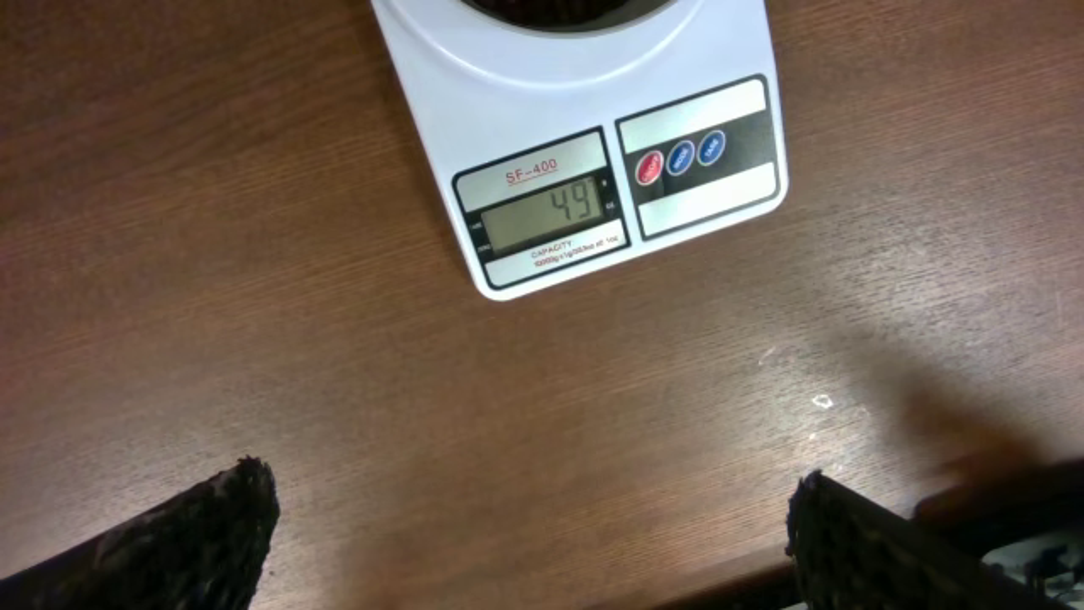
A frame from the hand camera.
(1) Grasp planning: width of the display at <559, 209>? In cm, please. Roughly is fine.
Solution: 2 cm
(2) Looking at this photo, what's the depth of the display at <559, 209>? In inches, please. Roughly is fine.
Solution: 10 in
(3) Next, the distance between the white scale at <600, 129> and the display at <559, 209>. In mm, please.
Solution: 38 mm
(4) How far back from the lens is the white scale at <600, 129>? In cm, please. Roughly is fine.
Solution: 23 cm
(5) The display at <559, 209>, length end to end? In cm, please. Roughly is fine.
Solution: 5 cm
